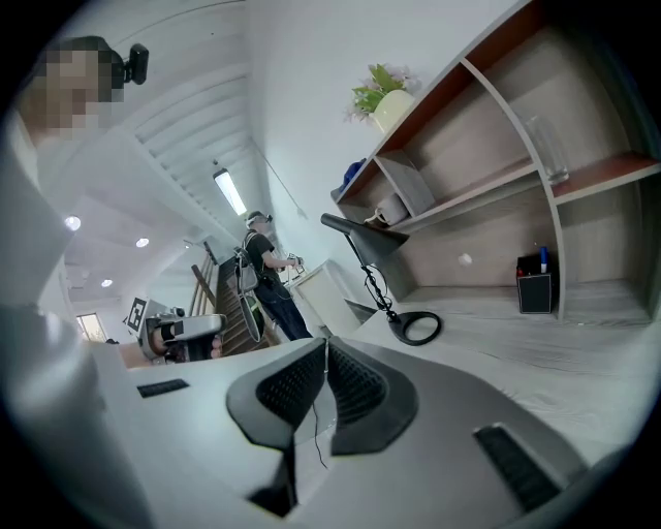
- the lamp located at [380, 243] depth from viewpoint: 0.39 metres
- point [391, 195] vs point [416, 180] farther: point [391, 195]
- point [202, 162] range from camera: 1.58 metres
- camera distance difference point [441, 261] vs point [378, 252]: 0.15 metres
